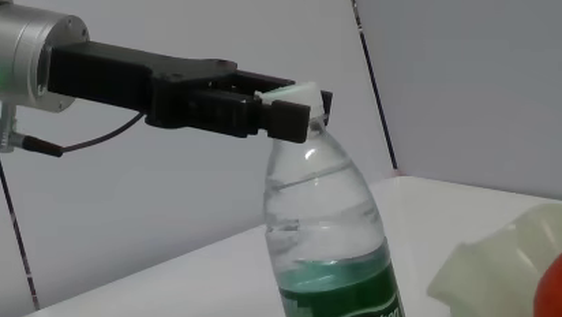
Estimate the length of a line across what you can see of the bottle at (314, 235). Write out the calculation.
Real size ~ 5.8 cm
Endpoints: (269, 247), (379, 219)
Size in pixels = sqrt((379 - 269)**2 + (247 - 219)**2) = 114 px
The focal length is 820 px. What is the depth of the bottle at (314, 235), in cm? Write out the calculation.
Depth = focal length * real size / size in pixels = 820 * 5.8 / 114 = 41.7 cm
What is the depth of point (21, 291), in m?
0.807
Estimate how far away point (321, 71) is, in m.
0.919
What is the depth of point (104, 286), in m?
0.811
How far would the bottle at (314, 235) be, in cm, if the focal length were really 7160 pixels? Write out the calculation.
Depth = focal length * real size / size in pixels = 7160 * 5.8 / 114 = 364.3 cm
